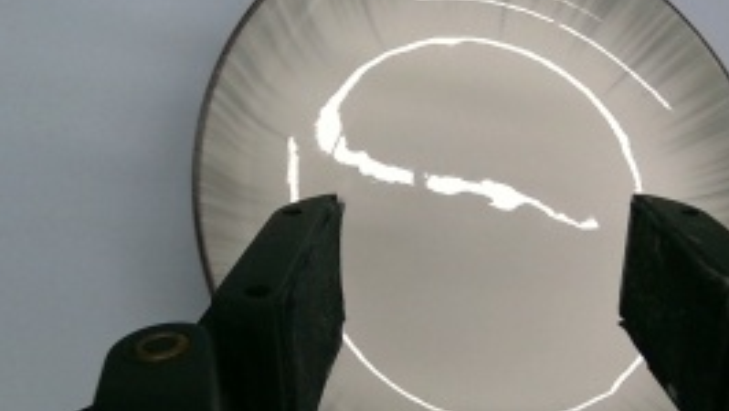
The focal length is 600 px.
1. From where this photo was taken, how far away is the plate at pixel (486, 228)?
17 centimeters
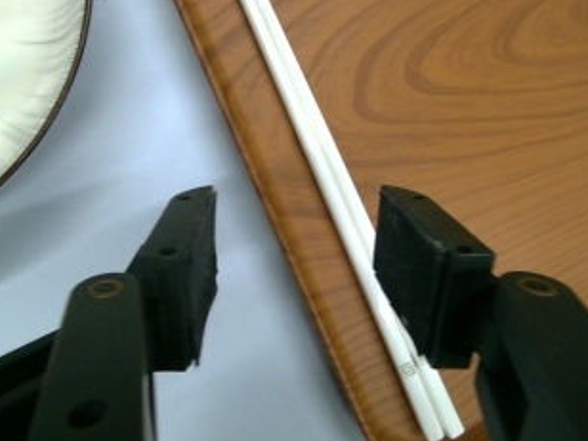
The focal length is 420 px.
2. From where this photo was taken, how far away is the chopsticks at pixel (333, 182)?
16 centimeters
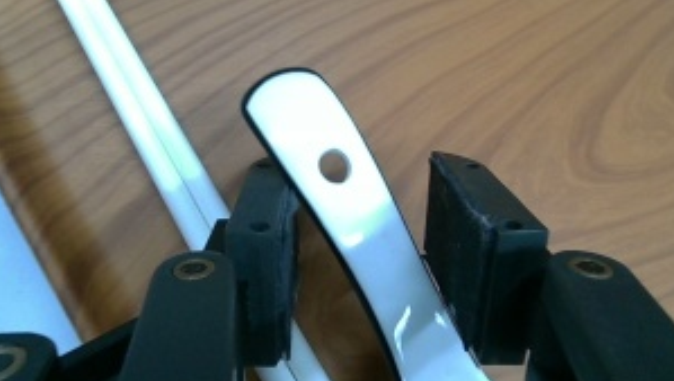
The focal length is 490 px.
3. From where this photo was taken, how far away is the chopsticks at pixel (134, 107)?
10 centimeters
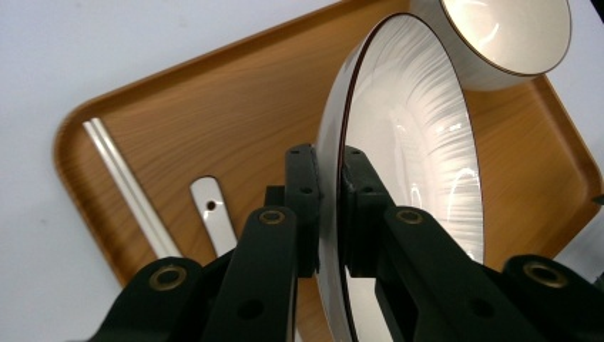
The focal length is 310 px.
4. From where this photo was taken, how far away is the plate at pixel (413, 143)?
18 centimeters
